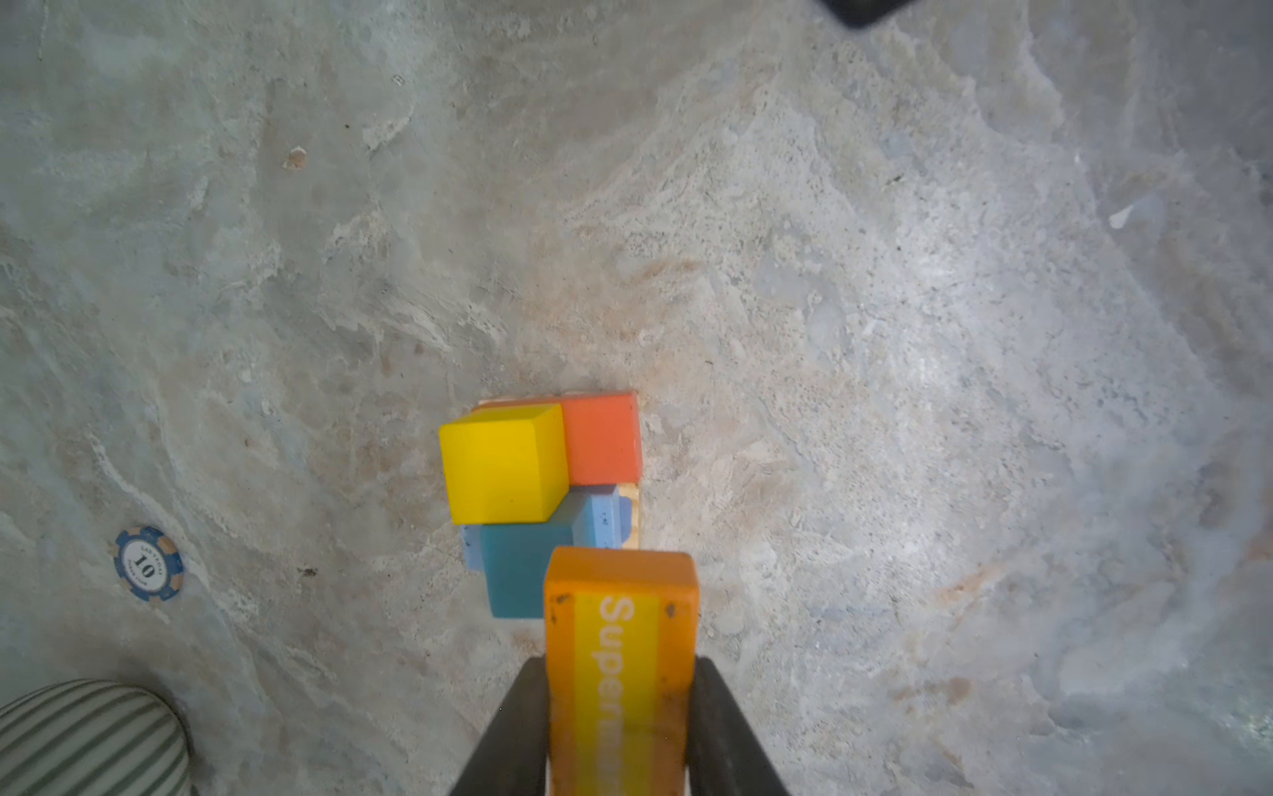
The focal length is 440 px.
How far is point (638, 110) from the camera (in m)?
0.16
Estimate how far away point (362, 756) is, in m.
0.24
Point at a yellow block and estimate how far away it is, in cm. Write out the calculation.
Location: (620, 598)
Opposite edges: (547, 671), (693, 671)
Size in the image = 693 - 547 = 146 px
Actual size ≈ 2.7 cm
Distance = focal length × actual size / size in the image = 440 × 2.7 / 146 = 8.1 cm
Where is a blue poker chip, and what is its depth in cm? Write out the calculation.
Location: (148, 559)
Opposite edges: (139, 527), (157, 599)
Size in the image = √((157 - 139)² + (599 - 527)²) = 74 px
Actual size ≈ 3.8 cm
Distance = focal length × actual size / size in the image = 440 × 3.8 / 74 = 22.6 cm
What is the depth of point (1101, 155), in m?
0.14
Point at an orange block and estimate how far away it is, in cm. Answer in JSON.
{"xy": [603, 421], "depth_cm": 15.6}
